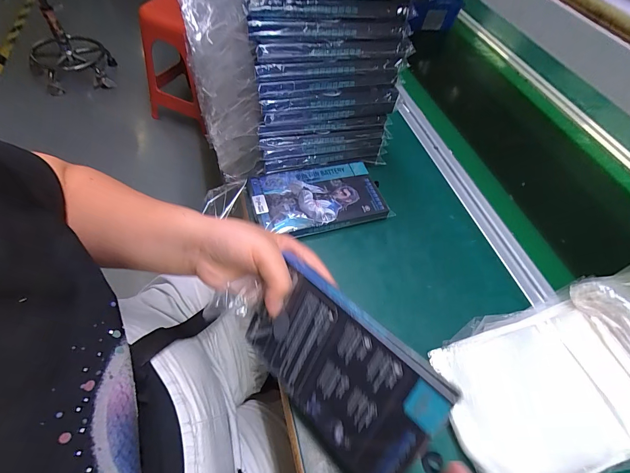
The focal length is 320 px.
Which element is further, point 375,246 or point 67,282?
point 375,246

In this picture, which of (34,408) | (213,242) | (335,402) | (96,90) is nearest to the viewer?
(34,408)

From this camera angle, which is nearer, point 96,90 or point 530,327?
point 530,327

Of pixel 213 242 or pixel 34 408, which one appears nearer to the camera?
pixel 34 408

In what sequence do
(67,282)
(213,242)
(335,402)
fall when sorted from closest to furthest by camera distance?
(67,282), (335,402), (213,242)

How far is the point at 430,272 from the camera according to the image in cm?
38.3

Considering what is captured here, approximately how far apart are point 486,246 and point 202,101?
458 millimetres

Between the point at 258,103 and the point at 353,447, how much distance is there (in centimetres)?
32.9

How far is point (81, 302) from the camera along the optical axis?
198mm

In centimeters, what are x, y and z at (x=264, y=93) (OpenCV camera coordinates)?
(-5.4, -15.2, 33.7)

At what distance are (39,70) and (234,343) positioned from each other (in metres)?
2.100

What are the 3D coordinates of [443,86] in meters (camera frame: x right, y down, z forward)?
(0.354, -0.412, 0.870)

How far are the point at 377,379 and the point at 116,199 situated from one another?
0.274 meters

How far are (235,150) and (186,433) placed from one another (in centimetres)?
31.8

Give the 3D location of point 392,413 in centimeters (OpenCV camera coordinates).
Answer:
(4.9, 11.2, 20.1)

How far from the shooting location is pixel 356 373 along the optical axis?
21.8 centimetres

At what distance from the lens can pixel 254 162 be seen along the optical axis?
0.407 m

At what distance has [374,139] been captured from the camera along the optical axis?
1.400 feet

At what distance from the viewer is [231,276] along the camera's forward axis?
0.862ft

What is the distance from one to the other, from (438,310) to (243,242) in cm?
23.5

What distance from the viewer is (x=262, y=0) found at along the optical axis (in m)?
0.291

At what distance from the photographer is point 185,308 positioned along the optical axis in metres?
0.422

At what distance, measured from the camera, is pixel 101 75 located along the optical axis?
1.678 metres
